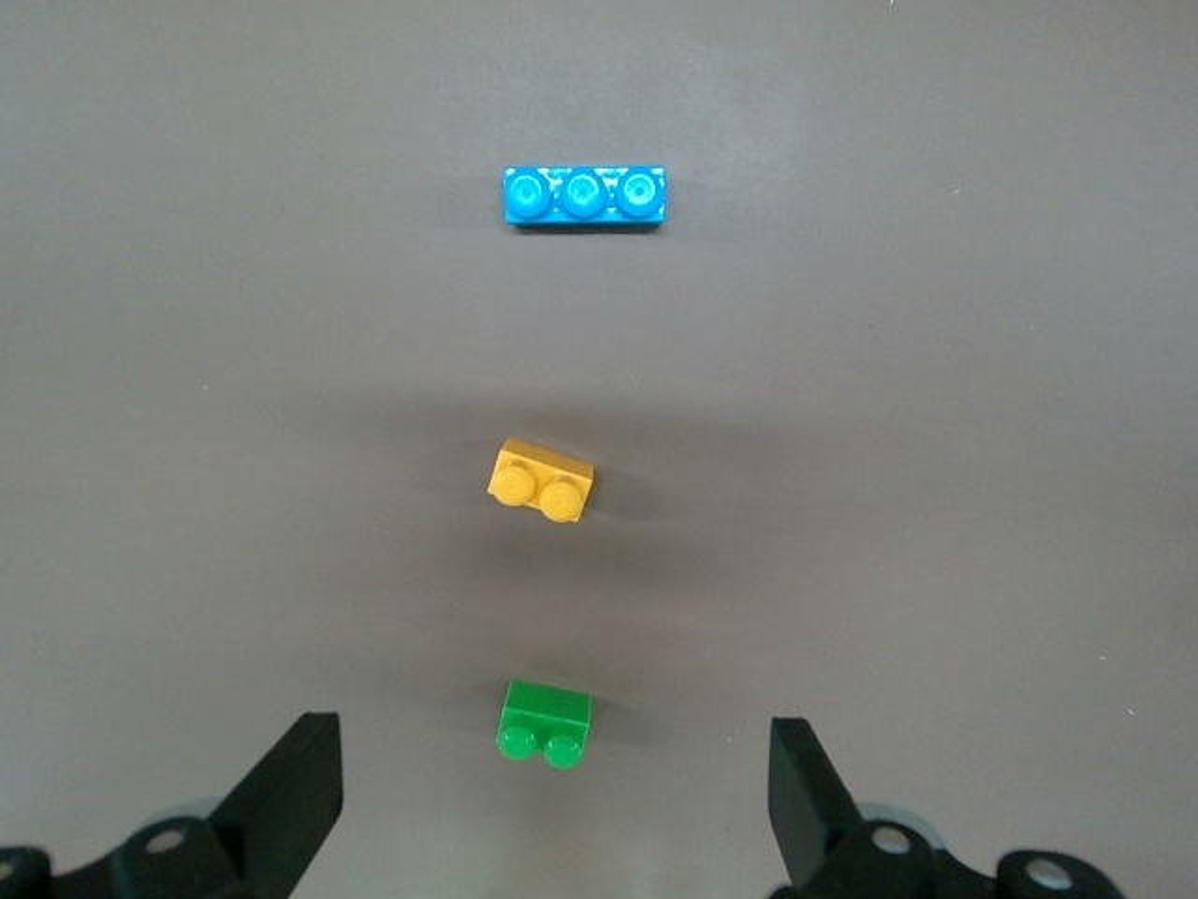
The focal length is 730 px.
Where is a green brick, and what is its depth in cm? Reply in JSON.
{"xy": [547, 720], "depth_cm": 51.3}
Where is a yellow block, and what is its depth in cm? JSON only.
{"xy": [551, 482], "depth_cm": 45.7}
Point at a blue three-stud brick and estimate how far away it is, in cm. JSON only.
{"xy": [568, 195], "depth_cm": 40.7}
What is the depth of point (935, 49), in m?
0.43
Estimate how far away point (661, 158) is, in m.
0.45
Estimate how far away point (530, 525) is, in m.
0.51
